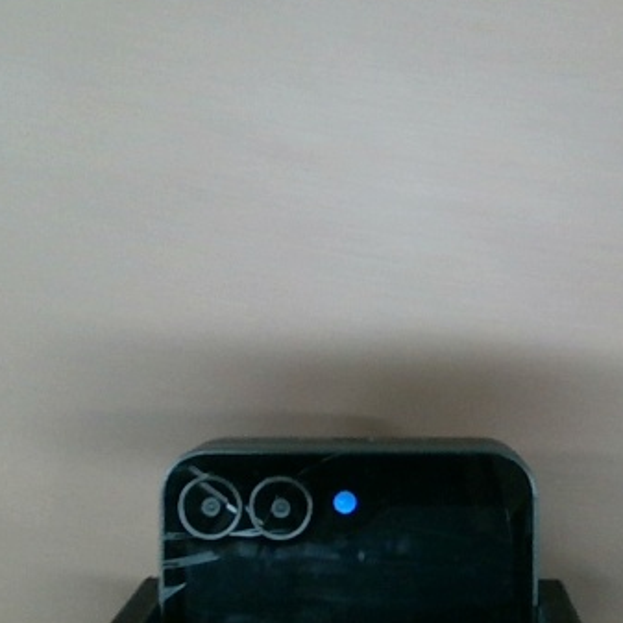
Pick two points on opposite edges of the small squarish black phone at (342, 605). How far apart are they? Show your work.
Physical size ≈ 6.8 cm
Endpoints: (161, 605), (535, 605)
Size in pixels = 535 − 161 = 374 px
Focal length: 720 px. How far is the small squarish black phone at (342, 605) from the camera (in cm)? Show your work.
Depth = focal length × physical size ÷ size in pixels = 720 × 6.8 ÷ 374 = 13.1 cm
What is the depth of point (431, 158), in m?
0.171
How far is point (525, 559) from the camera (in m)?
0.130
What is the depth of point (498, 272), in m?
0.172
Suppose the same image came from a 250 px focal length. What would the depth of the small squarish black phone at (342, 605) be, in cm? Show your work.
Depth = focal length × physical size ÷ size in pixels = 250 × 6.8 ÷ 374 = 4.5 cm
